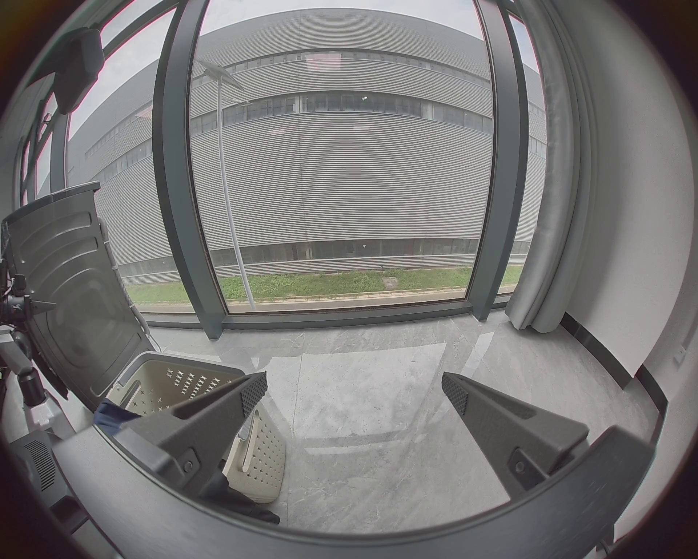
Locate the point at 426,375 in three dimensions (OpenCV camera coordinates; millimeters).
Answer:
(310, 386, 680)

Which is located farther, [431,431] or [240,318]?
[240,318]

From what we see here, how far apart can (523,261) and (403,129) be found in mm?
1032

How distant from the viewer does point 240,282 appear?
89.7 cm

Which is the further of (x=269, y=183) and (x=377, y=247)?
(x=377, y=247)

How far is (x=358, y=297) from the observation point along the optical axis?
1.001 meters

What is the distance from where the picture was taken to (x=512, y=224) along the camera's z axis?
27.37 inches

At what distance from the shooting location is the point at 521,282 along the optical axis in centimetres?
79.2

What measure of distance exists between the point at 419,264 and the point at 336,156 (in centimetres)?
64.6

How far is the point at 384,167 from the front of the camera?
2.346ft

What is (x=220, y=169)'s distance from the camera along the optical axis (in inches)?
25.39

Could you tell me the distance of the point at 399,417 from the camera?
1.765 feet

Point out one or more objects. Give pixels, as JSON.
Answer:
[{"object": "grey curtain", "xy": [553, 181]}, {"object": "basket", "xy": [175, 379]}]

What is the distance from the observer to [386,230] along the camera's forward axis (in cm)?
84.5

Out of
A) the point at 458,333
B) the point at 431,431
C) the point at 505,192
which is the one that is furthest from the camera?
the point at 458,333

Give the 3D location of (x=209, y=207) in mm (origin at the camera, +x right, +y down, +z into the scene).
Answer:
(-640, -325, 710)

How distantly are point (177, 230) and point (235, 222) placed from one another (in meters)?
0.255

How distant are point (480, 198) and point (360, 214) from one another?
0.632 m
